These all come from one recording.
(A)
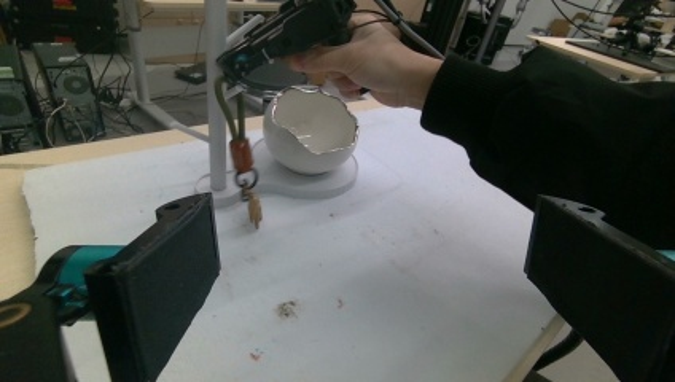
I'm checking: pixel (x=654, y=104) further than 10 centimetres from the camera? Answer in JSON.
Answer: {"answer": true}
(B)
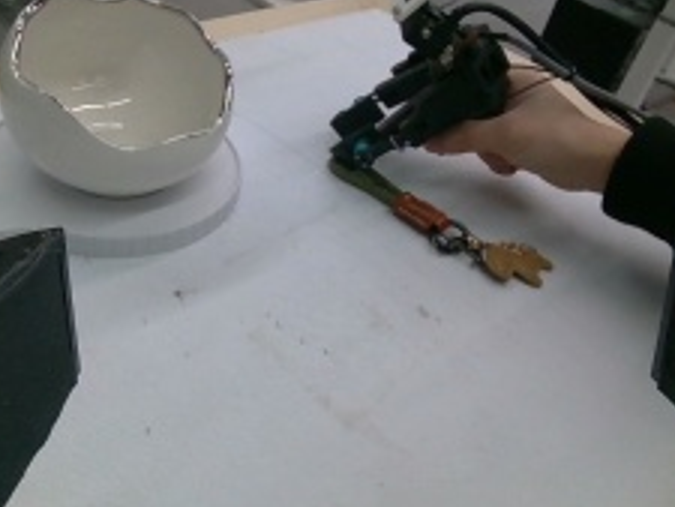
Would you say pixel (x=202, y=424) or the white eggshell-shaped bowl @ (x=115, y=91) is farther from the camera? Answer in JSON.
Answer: {"answer": "white eggshell-shaped bowl @ (x=115, y=91)"}
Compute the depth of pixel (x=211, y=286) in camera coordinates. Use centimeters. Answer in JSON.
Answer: {"answer_cm": 37.7}
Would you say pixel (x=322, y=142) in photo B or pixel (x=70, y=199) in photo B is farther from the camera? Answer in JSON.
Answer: {"answer": "pixel (x=322, y=142) in photo B"}
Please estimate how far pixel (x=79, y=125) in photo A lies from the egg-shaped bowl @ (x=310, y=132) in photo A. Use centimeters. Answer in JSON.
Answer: {"answer_cm": 147.6}
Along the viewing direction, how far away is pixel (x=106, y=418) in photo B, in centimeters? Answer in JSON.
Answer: {"answer_cm": 29.9}
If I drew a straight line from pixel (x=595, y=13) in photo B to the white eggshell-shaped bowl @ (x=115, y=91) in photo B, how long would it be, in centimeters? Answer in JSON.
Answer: {"answer_cm": 210.9}
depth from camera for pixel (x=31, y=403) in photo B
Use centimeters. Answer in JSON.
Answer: {"answer_cm": 7.4}
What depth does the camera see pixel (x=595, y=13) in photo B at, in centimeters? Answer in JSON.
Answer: {"answer_cm": 215.0}
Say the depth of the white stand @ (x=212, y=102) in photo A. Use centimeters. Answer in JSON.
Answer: {"answer_cm": 37.5}
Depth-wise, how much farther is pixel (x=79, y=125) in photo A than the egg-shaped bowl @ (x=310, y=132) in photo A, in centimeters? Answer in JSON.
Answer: {"answer_cm": 96.9}
